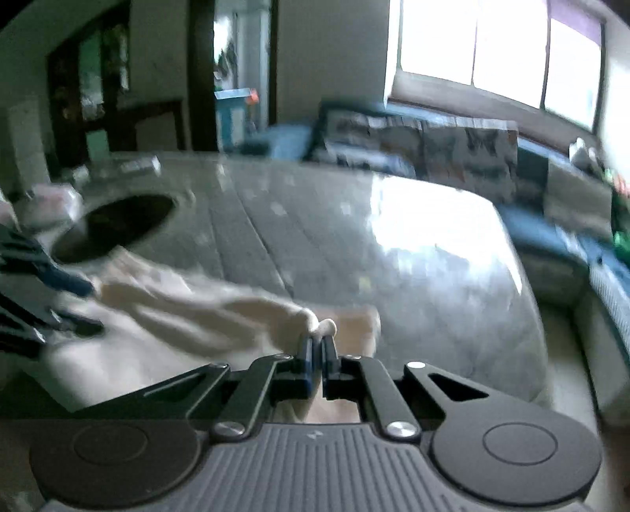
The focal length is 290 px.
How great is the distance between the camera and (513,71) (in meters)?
1.627

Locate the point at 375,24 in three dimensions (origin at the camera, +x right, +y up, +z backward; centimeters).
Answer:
(38.8, 159.9, -135.7)

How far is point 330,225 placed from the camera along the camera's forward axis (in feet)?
1.251

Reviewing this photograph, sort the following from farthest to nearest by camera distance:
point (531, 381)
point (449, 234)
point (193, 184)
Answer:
point (193, 184) → point (449, 234) → point (531, 381)

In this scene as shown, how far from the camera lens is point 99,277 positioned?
9.67 inches

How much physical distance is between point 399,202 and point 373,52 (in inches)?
66.38

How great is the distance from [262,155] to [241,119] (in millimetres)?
2440

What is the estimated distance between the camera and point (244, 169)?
558 millimetres

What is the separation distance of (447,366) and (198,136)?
2.766 meters

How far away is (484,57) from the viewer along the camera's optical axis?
5.473ft

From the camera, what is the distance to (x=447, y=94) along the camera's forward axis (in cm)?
189.9

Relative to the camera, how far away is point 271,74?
177.1 centimetres

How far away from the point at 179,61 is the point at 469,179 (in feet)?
8.120

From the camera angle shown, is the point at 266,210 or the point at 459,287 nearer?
the point at 459,287

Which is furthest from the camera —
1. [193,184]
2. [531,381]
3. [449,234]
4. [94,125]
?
[94,125]

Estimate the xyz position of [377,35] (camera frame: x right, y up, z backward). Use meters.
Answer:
(0.401, 1.530, -1.401)

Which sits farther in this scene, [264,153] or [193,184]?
[264,153]

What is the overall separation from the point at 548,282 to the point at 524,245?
9.97 inches

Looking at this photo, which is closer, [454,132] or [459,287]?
[459,287]

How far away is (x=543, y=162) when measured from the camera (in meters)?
1.338

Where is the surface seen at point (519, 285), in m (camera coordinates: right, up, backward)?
(0.247, -0.015, -0.292)

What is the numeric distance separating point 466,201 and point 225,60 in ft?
12.979

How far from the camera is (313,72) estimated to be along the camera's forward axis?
5.515 ft
